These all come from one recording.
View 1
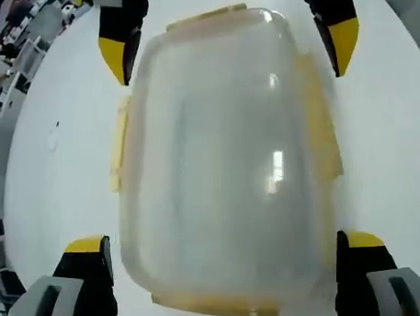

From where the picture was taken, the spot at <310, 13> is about 0.16 m away.
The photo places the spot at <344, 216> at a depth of 0.12 m.
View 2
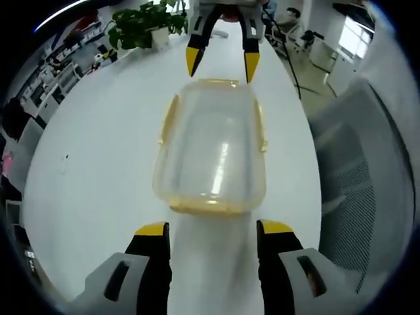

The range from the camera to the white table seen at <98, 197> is 0.18 m.
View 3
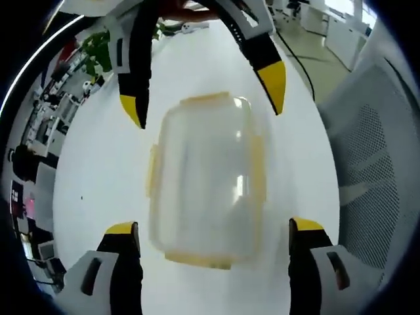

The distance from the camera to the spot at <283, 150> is 0.18 m.
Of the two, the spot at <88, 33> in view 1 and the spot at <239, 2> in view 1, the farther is the spot at <88, 33> in view 1.
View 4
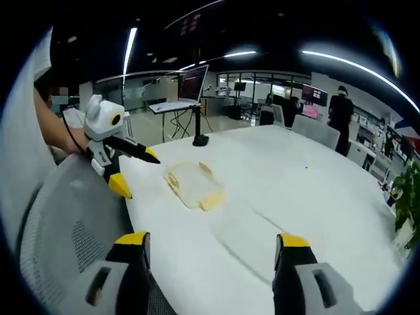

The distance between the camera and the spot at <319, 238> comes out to 0.20 m.
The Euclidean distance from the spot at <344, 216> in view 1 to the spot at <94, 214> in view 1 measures 0.26 m.
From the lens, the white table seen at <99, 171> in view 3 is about 0.27 m away.
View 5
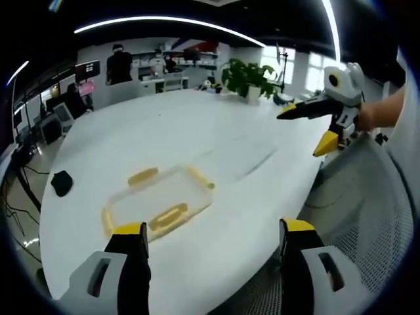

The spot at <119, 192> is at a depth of 0.22 m.
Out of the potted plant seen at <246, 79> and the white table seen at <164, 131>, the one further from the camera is the potted plant.
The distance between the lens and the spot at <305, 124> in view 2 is 0.25 m.
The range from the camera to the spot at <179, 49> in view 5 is 3.53 m.
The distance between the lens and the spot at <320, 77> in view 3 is 1.06 m.
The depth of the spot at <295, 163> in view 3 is 0.17 m.
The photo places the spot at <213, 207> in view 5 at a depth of 0.22 m.
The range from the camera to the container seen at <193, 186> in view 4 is 0.35 m.
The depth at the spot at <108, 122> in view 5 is 0.50 m.
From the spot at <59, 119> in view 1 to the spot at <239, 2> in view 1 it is 0.38 m.
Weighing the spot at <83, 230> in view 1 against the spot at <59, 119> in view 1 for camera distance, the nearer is the spot at <83, 230> in view 1.
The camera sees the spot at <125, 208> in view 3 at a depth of 0.21 m.
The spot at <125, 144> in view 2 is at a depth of 0.23 m.
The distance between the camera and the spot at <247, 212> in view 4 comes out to 0.28 m.
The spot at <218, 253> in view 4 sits 0.20 m from the camera.
